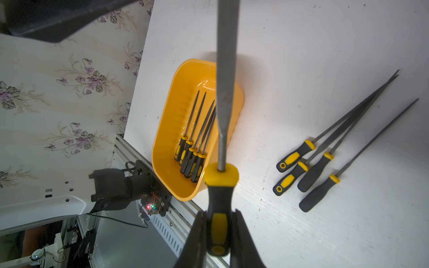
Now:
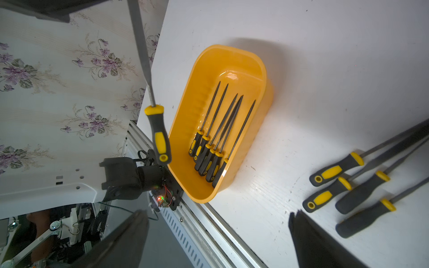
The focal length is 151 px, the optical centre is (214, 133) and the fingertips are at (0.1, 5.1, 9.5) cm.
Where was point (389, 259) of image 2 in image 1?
[340, 224]
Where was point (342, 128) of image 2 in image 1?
[297, 121]
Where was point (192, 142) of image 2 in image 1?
[177, 147]
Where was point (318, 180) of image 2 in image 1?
[282, 166]
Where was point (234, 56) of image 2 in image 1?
[209, 68]
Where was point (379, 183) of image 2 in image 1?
[327, 162]
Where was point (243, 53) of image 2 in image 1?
[216, 65]
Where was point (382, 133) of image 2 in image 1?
[325, 122]
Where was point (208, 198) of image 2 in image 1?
[192, 195]
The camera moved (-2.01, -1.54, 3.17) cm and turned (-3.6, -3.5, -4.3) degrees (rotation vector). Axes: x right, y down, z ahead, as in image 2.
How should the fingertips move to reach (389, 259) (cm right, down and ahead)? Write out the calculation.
Same point in image 1: (340, 224)
Lens distortion: small
Without the rotation = (340, 224) rotated by (3.6, 3.5, 4.3) degrees = (344, 225)
Disparity in x = 344 - 389 = -45 px
Pixels from centre = 344 - 214 = 130 px
Depth = (focal length * move right - pixels from centre * move ahead) / disparity = (151 * (-2.01) - 130 * 3.17) / (-45) = (-303.51 - 412.1) / (-45) = -715.61 / (-45) = 15.9 cm
Right of the camera: about 18.5 cm
Down from the camera: about 12.5 cm
From the fingertips = (right, down, depth) - fingertips = (18.5, 12.5, 15.9) - (0.1, 5.1, 9.5) = (18.4, 7.4, 6.4) cm
Would the fingertips close on that exact spot? no
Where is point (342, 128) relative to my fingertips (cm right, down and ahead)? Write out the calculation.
Same point in image 1: (297, 121)
Lens distortion: small
Without the rotation = (297, 121) rotated by (3.6, 3.5, 4.3) degrees = (311, 118)
Disparity in x = 311 - 342 = -31 px
Pixels from centre = 311 - 214 = 97 px
Depth = (focal length * move right - pixels from centre * move ahead) / disparity = (151 * (-2.01) - 97 * 3.17) / (-31) = (-303.51 - 307.49) / (-31) = -611 / (-31) = 19.7 cm
Right of the camera: about 16.7 cm
Down from the camera: about -0.5 cm
From the fingertips = (right, down, depth) - fingertips = (16.7, -0.5, 19.7) - (0.1, 5.1, 9.5) = (16.6, -5.6, 10.2) cm
Would the fingertips close on that exact spot? no
